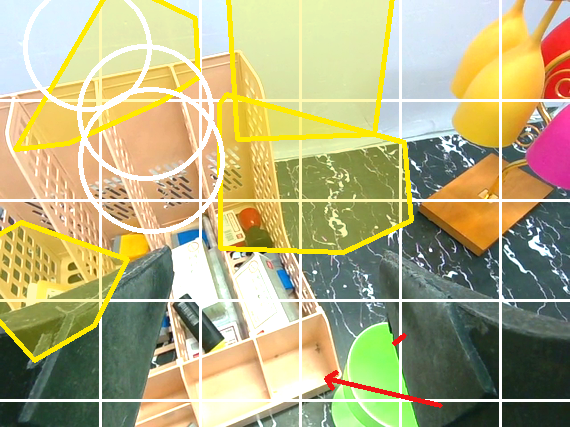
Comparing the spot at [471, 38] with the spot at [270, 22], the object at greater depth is the spot at [471, 38].
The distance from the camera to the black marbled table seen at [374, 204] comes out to 61.1 cm.
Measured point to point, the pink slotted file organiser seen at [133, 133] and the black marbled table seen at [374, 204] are 40.0 cm apart.
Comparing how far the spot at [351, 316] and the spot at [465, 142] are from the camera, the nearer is the spot at [351, 316].
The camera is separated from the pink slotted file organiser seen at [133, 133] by 43.0 cm.
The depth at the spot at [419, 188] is 63.5 cm.
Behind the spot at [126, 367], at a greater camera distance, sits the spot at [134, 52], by 41.5 cm.
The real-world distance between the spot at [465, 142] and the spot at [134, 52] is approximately 64.0 cm.
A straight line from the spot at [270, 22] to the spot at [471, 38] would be 37.2 cm long.
